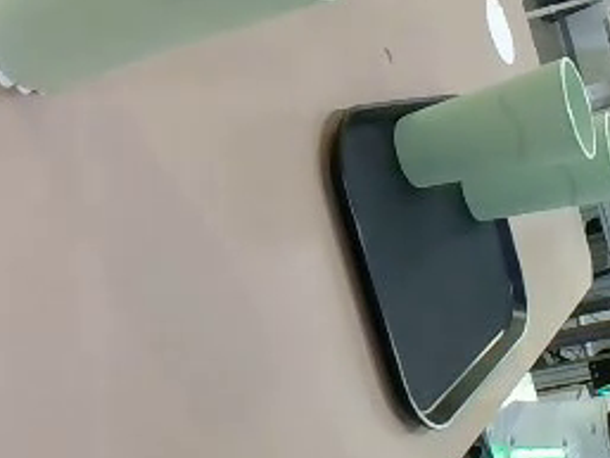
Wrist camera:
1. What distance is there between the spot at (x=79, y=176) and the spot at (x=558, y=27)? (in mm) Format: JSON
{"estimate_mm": 3939}
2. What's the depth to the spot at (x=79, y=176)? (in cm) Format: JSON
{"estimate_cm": 41.4}
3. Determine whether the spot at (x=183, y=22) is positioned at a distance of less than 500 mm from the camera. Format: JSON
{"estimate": true}
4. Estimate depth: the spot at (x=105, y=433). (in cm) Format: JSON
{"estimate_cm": 39.1}
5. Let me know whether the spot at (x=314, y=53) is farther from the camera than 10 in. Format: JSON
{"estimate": true}
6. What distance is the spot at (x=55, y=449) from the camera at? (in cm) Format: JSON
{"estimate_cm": 36.4}
